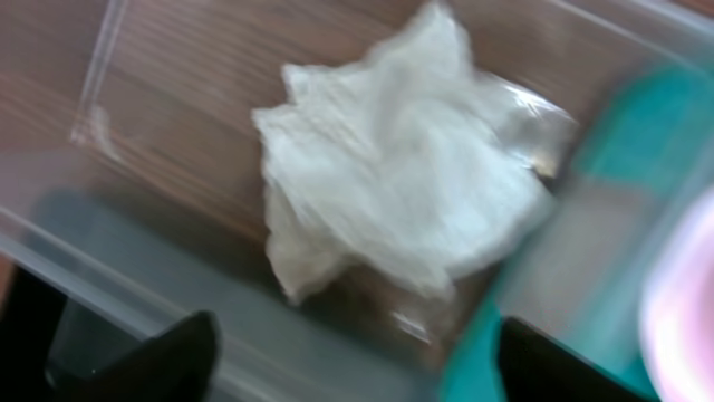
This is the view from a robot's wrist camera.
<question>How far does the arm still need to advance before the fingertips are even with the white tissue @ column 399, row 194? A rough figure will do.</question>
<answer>about 4 in</answer>
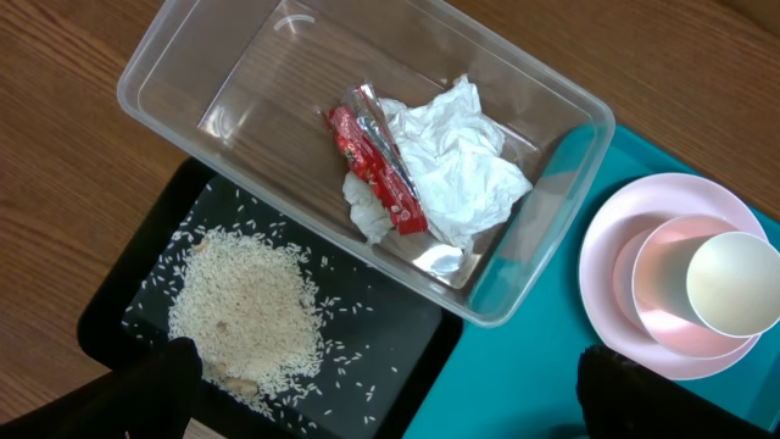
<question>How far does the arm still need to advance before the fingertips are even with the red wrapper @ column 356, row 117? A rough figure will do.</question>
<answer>about 10 in</answer>
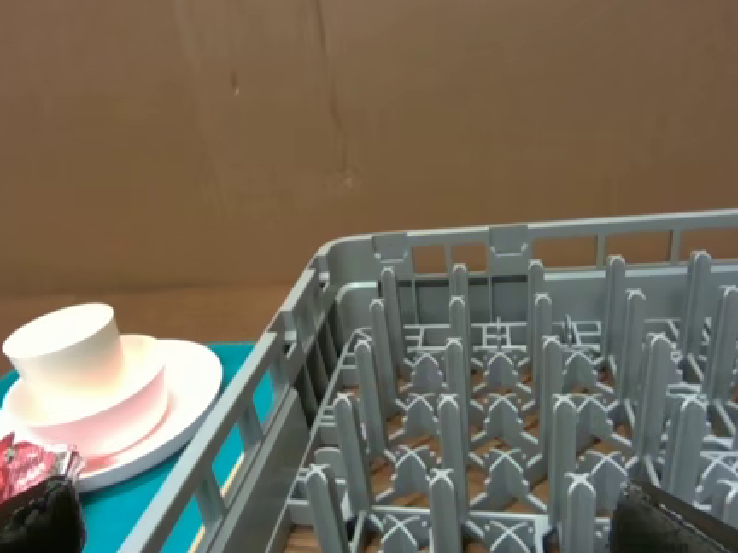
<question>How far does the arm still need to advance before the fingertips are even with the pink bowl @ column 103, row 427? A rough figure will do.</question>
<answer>about 9 in</answer>
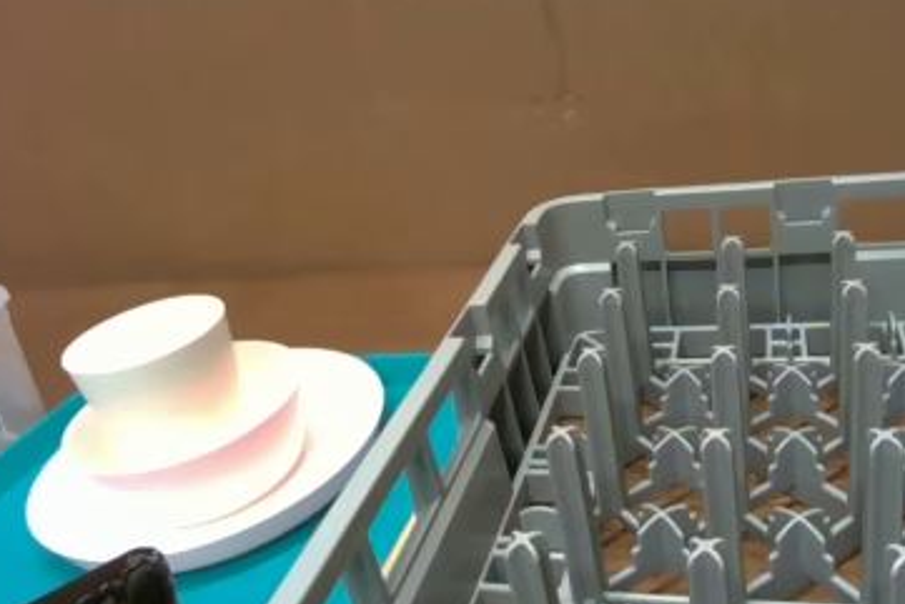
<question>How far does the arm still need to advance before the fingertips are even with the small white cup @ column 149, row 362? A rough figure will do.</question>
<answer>about 10 in</answer>
